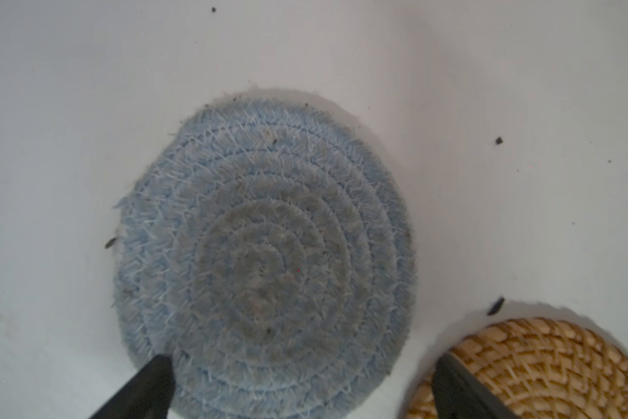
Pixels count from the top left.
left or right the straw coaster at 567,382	right
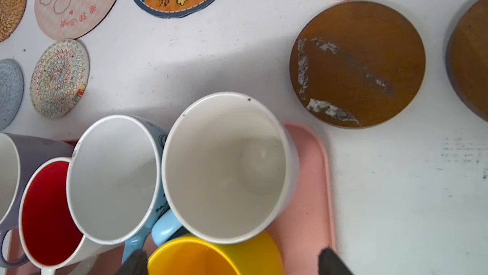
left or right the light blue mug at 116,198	left
